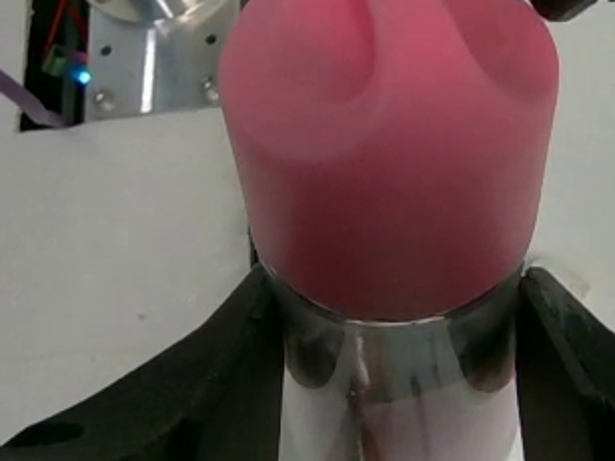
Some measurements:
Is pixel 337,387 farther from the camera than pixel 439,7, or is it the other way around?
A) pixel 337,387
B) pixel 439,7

A

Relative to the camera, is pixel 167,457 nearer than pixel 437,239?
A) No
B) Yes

B

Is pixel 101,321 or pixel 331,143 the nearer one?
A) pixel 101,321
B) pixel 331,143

B

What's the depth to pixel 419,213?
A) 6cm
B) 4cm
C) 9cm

C

